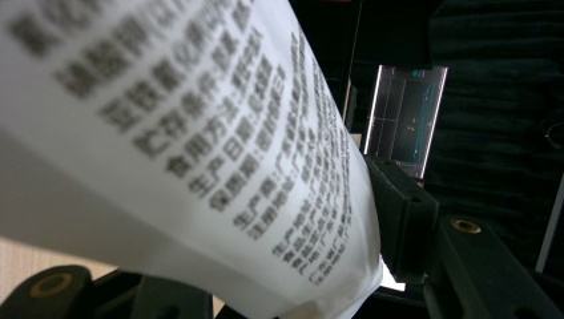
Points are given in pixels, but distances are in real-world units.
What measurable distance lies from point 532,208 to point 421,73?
131.3 centimetres

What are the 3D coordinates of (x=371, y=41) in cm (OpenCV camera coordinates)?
(55.1, -71.8, 174.2)

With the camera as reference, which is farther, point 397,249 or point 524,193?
point 524,193

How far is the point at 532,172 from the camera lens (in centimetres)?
200.2

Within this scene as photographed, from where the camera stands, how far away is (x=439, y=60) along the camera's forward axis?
6.479ft

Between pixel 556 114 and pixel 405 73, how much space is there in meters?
1.15

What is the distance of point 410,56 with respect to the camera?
1687 mm

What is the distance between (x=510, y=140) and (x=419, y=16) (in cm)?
108.2

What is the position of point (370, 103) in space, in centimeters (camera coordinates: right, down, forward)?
(55.7, -35.6, 179.3)

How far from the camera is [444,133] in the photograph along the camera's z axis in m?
2.04

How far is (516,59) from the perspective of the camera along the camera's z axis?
74.72 inches

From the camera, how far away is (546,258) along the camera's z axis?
2032mm

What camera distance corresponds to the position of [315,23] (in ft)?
5.59

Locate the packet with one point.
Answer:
(200, 133)

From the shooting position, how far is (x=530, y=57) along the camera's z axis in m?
1.89

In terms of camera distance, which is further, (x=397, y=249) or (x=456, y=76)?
(x=456, y=76)

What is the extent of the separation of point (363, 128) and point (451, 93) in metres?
0.71
